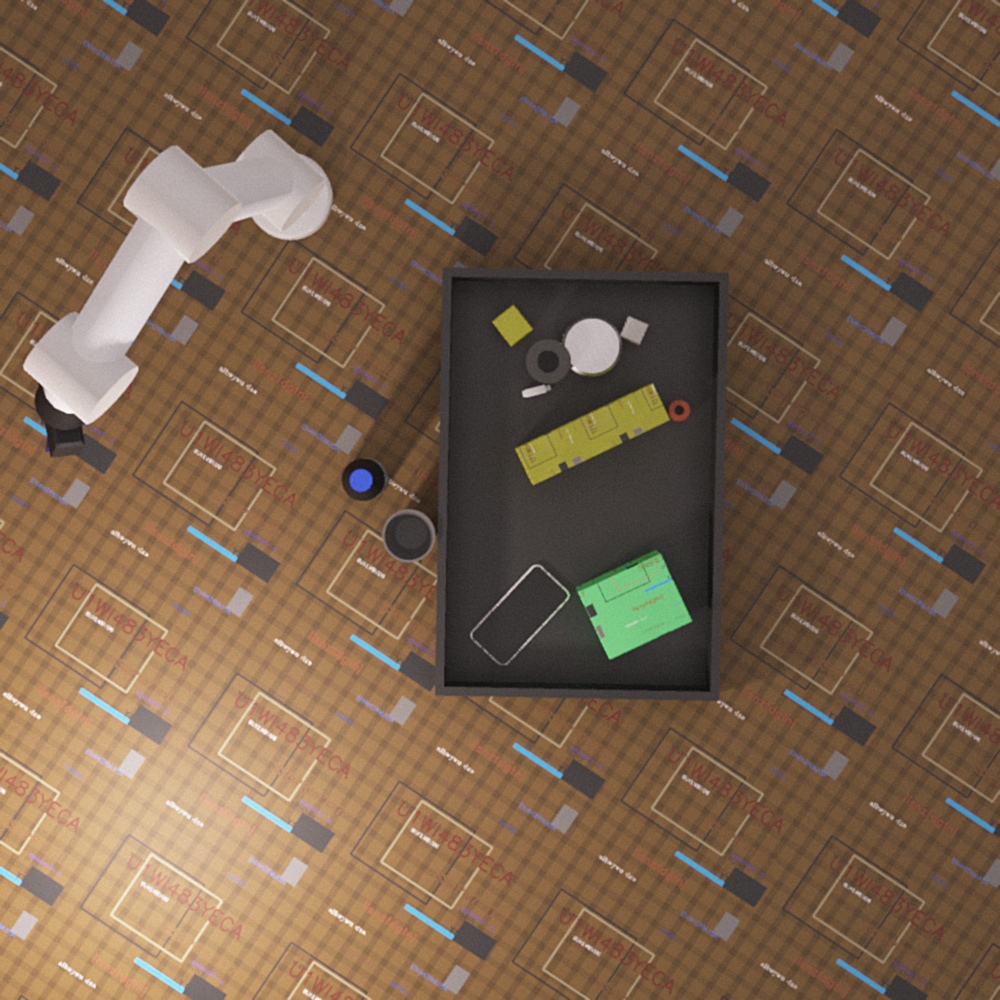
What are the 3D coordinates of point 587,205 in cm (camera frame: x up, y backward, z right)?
(42.2, -291.9, 12.5)

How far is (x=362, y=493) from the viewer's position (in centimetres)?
280.8

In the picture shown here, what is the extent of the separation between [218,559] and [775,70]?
1.062m

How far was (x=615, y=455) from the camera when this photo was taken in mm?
2926

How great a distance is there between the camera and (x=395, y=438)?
2928 mm

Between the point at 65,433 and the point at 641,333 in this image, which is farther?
the point at 641,333

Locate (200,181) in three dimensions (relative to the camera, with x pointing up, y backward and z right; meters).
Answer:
(0.362, -2.319, -0.341)

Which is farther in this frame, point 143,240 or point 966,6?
point 966,6

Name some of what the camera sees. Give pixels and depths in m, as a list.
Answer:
- block (633,330): 2.891 m

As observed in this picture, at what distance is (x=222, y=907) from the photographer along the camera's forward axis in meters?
2.947

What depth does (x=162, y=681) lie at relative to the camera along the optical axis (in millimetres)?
2938

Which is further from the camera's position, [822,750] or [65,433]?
[822,750]

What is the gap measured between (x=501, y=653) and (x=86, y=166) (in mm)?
916

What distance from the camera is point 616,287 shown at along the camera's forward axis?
291.9cm

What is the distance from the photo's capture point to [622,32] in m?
2.912

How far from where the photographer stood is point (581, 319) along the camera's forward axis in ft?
9.474

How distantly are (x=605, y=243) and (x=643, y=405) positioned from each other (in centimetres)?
29.2

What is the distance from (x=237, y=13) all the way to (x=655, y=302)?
72.6 centimetres
